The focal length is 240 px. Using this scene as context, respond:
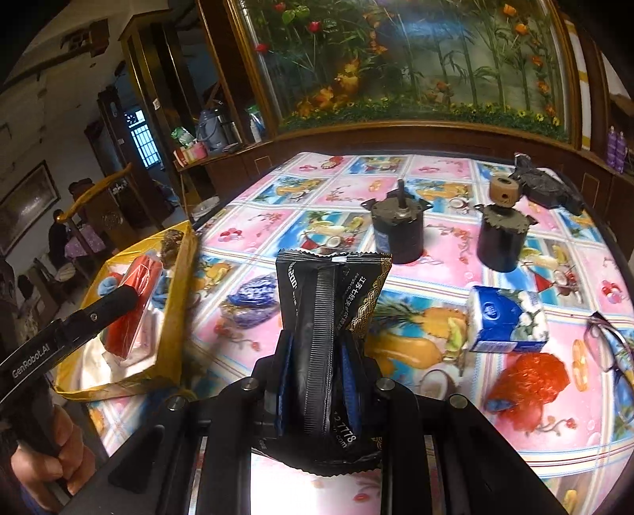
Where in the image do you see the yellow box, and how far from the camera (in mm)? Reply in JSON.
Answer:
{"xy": [174, 317], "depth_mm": 246}

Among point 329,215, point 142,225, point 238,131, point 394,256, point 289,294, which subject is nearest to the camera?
point 289,294

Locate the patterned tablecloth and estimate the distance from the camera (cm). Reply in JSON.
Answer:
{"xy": [277, 222], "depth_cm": 40.6}

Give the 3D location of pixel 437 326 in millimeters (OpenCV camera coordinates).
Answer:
(110, 47, 192)

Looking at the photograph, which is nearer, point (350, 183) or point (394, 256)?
point (394, 256)

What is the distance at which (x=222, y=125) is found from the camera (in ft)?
4.796

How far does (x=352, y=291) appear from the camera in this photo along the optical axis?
0.135 meters

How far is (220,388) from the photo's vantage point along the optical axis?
0.649ft

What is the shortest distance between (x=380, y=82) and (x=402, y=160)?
85.8cm

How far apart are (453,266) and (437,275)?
0.025m

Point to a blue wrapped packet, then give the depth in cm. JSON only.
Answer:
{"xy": [252, 301], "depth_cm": 24.1}

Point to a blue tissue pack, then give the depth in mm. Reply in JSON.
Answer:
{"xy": [507, 321], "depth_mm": 145}

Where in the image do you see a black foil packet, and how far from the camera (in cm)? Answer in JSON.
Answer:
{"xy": [329, 309], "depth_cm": 11.0}

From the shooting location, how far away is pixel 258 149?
143.1 centimetres

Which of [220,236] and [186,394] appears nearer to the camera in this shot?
[186,394]

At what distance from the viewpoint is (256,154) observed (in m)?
1.448

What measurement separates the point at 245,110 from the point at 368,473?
1.871 metres

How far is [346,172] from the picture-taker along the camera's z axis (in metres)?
0.522

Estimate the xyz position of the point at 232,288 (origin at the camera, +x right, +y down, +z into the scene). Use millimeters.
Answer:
(-106, 19, 305)

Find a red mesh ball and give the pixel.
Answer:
(527,380)

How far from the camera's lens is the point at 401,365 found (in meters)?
0.176

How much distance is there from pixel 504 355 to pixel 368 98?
1.370 meters

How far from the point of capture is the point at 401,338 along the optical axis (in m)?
0.195
